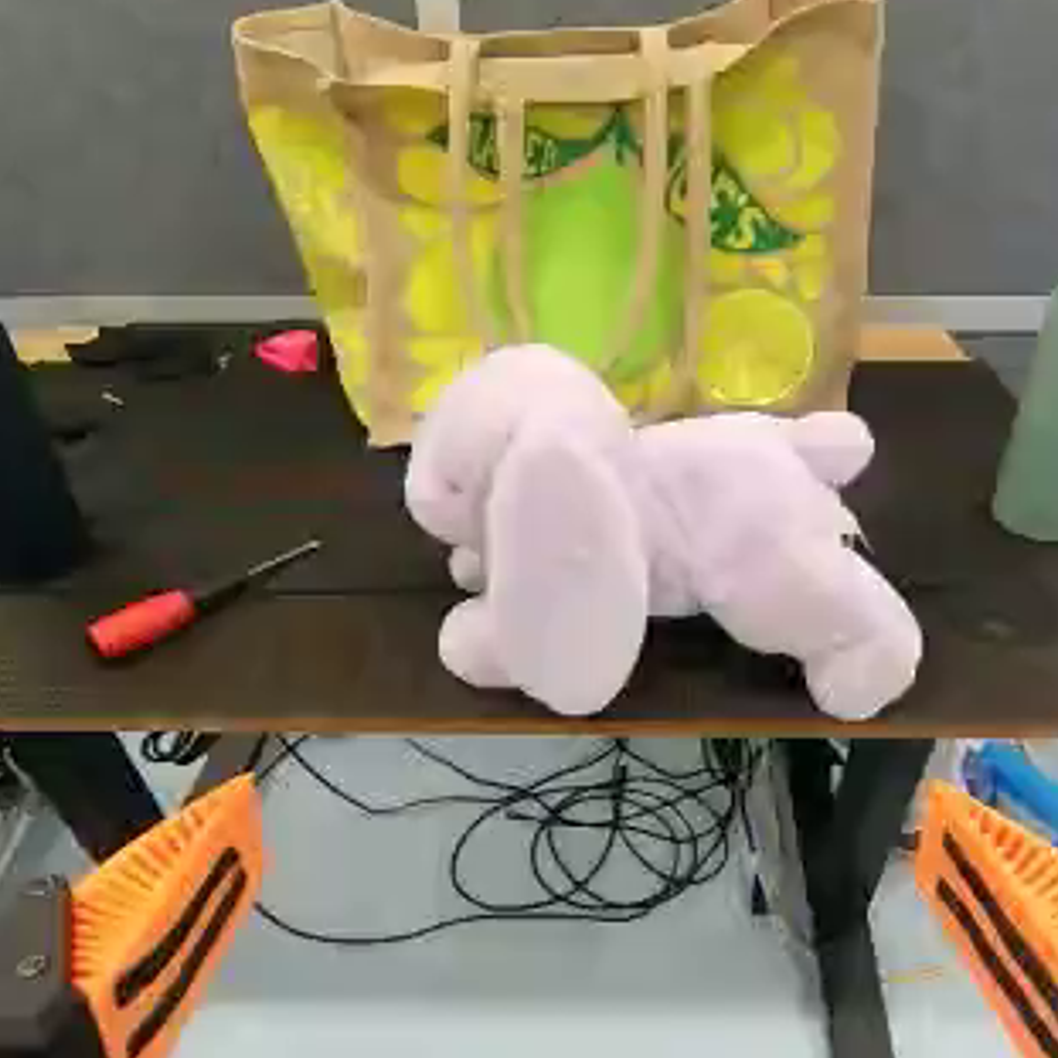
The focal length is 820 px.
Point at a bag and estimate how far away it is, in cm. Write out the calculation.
Location: (641, 202)
Endpoints: (292, 222), (868, 174)
Size in pixels = sqrt((868 - 292)^2 + (222 - 174)^2) = 578 px
Real size: about 46.5 cm
Depth = focal length * real size / size in pixels = 820 * 46.5 / 578 = 66.0 cm
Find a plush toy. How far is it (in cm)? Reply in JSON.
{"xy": [586, 525], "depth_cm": 40.8}
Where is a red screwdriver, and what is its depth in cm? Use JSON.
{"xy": [158, 617], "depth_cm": 53.6}
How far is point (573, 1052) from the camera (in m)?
0.97
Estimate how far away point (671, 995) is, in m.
1.02
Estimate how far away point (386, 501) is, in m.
0.67
